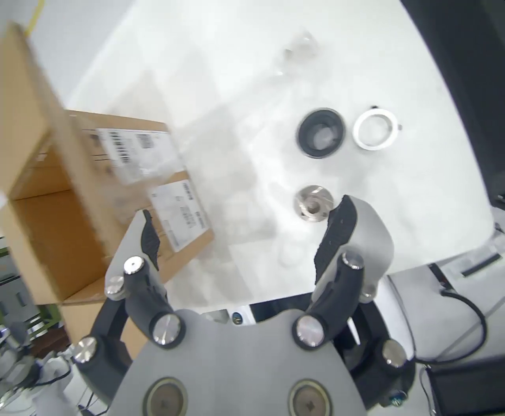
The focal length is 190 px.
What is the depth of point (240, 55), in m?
0.269
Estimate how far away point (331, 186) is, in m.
0.268
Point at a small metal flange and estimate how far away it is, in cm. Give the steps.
Position in the image: (313, 203)
Edge pixels: (294, 203), (333, 203)
Size in pixels = 333 − 294 = 39 px
True size ≈ 5.8 cm
Distance = focal length × true size / size in pixels = 190 × 5.8 / 39 = 28.3 cm
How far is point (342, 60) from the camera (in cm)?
22.5
